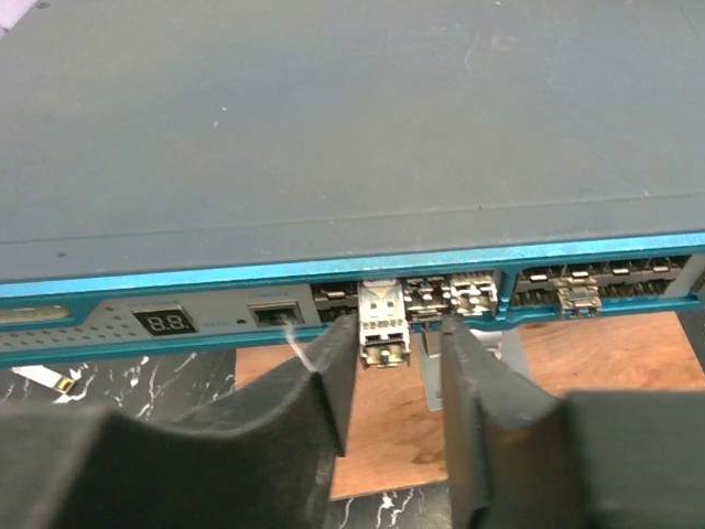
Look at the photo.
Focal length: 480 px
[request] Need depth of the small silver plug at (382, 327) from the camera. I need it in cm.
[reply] 13.5 centimetres
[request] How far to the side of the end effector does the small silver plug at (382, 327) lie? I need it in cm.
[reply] 0.3 centimetres to the left
